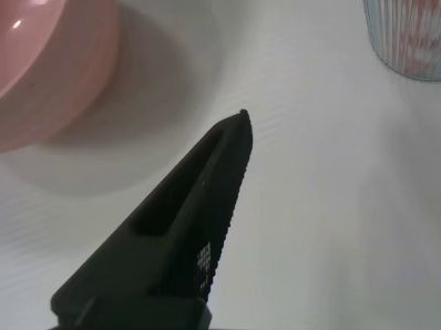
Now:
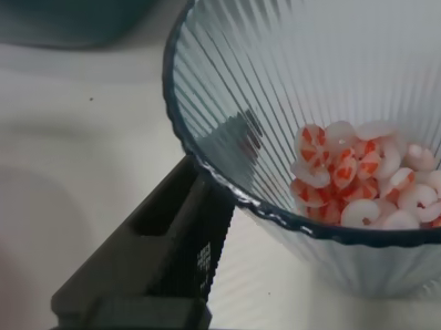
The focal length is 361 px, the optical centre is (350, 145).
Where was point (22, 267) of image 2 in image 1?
[176, 38]
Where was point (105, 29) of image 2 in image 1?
out of view
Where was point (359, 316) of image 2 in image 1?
[407, 93]
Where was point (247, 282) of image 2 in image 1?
[330, 64]
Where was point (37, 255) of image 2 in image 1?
[184, 31]
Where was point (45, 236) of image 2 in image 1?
[187, 19]
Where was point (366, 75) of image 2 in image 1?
out of view
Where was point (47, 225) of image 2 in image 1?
[187, 12]
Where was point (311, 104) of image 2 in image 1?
out of view
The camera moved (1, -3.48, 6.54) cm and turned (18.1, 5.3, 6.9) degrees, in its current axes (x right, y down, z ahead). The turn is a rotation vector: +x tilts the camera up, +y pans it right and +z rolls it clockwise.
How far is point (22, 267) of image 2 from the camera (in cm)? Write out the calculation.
Same point in image 1: (176, 38)
Lens distortion: too large to triangulate
Depth ≈ 15.5 cm
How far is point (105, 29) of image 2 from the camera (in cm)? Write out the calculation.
Same point in image 1: out of view, so can't triangulate
Depth ≈ 20.9 cm
